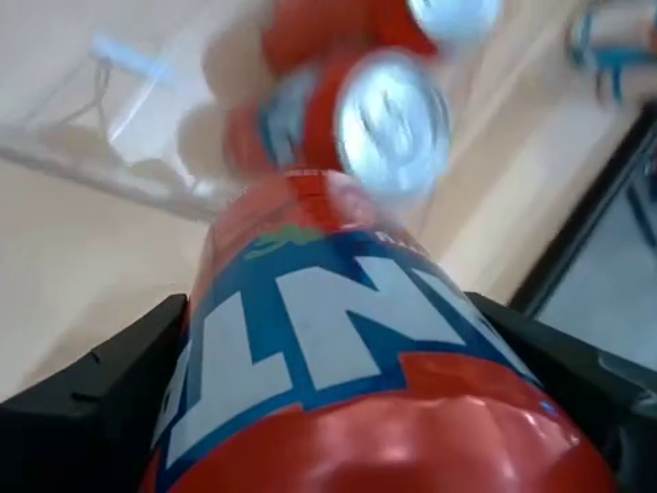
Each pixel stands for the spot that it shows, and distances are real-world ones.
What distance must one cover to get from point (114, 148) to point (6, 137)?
5.5 cm

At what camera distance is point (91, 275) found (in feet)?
0.83

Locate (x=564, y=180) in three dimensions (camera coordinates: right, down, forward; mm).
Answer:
(242, -69, 485)

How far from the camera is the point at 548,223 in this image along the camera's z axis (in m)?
0.48

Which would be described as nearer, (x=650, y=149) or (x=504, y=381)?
(x=504, y=381)

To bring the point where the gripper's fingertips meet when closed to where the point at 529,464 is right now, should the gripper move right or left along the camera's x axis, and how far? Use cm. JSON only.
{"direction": "right", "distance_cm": 2.5}

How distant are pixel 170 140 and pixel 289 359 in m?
0.24

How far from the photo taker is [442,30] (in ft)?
0.67

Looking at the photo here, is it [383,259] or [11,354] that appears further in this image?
[11,354]

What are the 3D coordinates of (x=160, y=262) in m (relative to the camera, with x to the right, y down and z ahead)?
(-0.107, 0.010, 0.274)

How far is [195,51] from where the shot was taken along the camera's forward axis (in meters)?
0.27

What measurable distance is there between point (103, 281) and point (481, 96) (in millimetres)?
341

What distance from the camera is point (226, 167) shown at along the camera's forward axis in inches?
11.35

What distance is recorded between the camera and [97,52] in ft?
0.78

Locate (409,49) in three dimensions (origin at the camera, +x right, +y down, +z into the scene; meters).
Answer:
(0.037, -0.090, 0.209)

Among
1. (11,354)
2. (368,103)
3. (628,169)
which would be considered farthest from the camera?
(628,169)

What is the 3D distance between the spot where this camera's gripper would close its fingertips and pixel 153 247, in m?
0.20

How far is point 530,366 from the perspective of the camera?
81mm

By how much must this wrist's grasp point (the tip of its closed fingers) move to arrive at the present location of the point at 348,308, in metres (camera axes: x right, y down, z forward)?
(0.004, -0.009, -0.038)

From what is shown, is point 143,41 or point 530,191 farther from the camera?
point 530,191

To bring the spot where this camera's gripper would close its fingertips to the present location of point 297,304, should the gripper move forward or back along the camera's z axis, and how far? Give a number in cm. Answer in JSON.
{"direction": "back", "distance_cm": 3.6}

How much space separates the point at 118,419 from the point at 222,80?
25.4cm

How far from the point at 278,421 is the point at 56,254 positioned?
238 mm

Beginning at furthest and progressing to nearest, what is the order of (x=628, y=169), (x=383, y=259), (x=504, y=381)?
(x=628, y=169), (x=383, y=259), (x=504, y=381)

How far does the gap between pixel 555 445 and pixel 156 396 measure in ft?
0.20

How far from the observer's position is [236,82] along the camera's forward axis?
0.927 ft

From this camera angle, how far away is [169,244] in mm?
275
